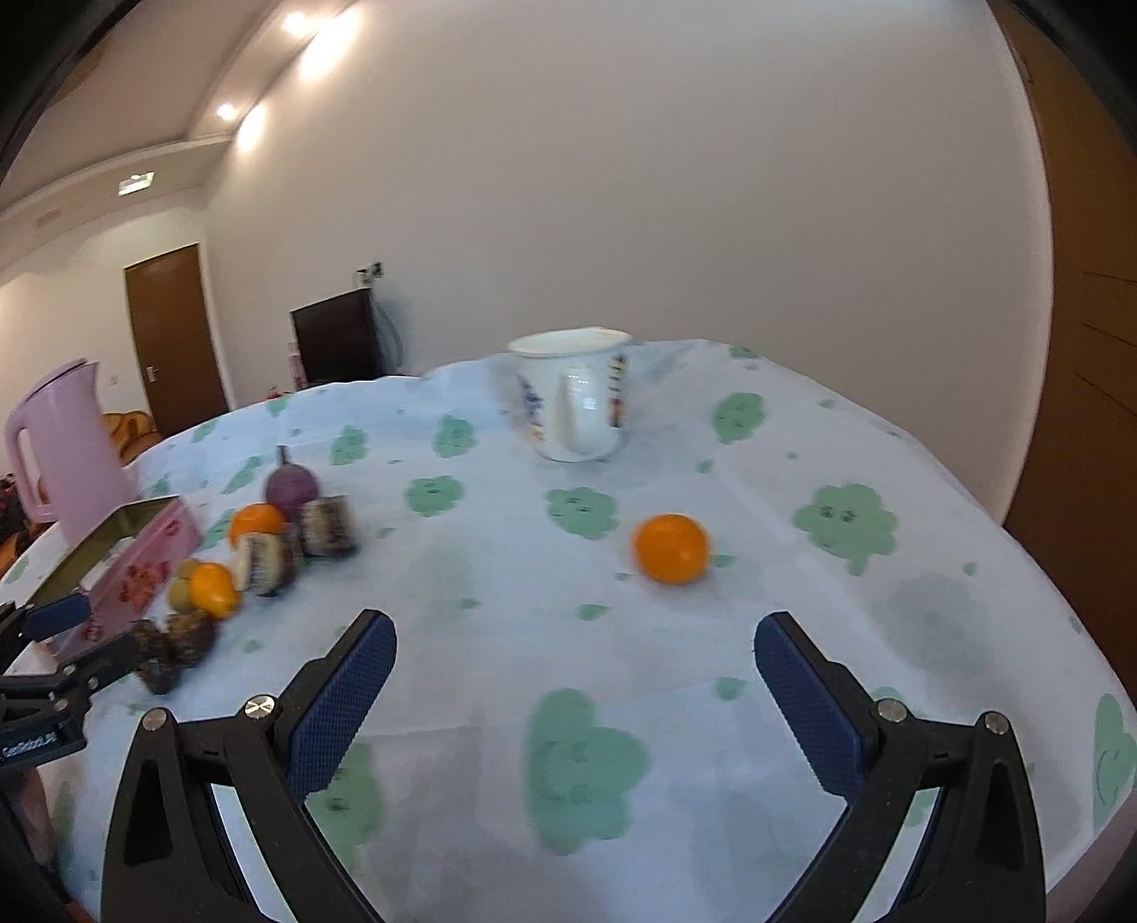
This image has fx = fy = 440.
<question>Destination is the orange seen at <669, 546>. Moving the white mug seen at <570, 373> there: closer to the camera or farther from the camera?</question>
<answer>Closer.</answer>
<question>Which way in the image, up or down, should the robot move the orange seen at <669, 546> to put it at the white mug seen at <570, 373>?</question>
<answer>Up.</answer>
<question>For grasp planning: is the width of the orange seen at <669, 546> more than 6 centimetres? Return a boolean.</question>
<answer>False</answer>
